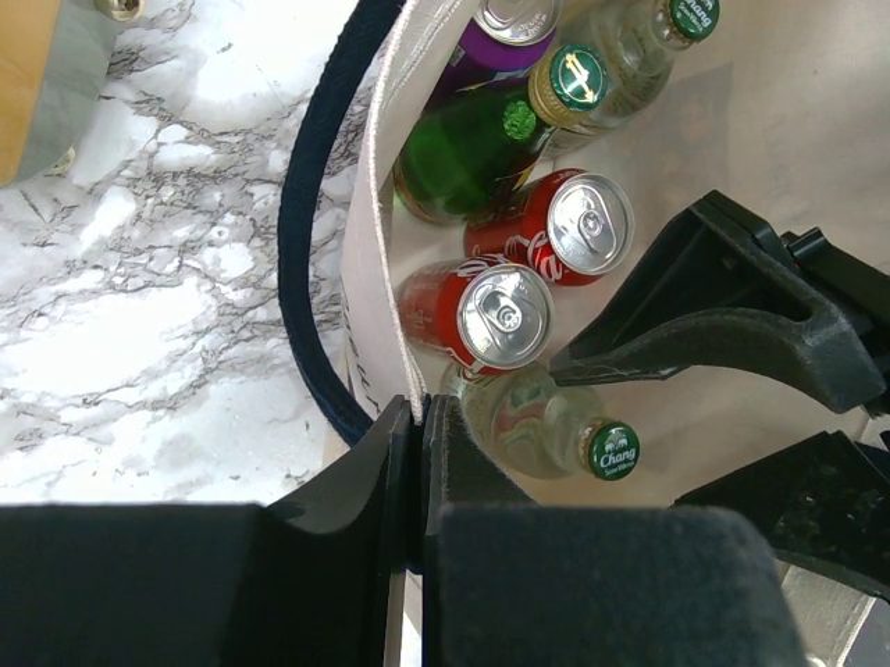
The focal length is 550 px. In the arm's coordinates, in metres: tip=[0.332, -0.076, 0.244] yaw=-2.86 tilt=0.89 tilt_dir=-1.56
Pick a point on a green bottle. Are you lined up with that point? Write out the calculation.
Green bottle: at (470, 152)
Where the gripper would land if it went straight down: (331, 361)
Gap right in the picture: about 0.055 m
Gap up in the picture: about 0.107 m
Picture right, in the arm's axes = (cos(yaw), sin(yaw)) = (cos(-2.86), sin(-2.86)) = (-0.961, -0.278)
Picture up, in the arm's axes = (-sin(yaw), cos(yaw)) = (0.278, -0.961)
Move = gap right * picture right + gap up * picture up = 0.055 * (-0.961, -0.278) + 0.107 * (0.278, -0.961) = (-0.023, -0.118) m
Goal = tip + move = (0.332, -0.076) + (-0.023, -0.118) = (0.309, -0.194) m
Length of the move = sqrt((-0.023)^2 + (-0.118)^2) = 0.120 m
Lined up (within 0.02 m)? 0.120 >= 0.02, so no
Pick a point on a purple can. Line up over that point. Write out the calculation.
Purple can: at (508, 35)
Where the gripper would land if it went straight down: (331, 361)
Gap right in the picture: about 0.076 m
Gap up in the picture: about 0.169 m
Picture right, in the arm's axes = (cos(yaw), sin(yaw)) = (cos(-2.86), sin(-2.86)) = (-0.961, -0.278)
Picture up, in the arm's axes = (-sin(yaw), cos(yaw)) = (0.278, -0.961)
Move = gap right * picture right + gap up * picture up = 0.076 * (-0.961, -0.278) + 0.169 * (0.278, -0.961) = (-0.026, -0.184) m
Goal = tip + move = (0.332, -0.076) + (-0.026, -0.184) = (0.306, -0.260) m
Length of the move = sqrt((-0.026)^2 + (-0.184)^2) = 0.186 m
Lined up already (within 0.02 m)? 0.186 >= 0.02, so no
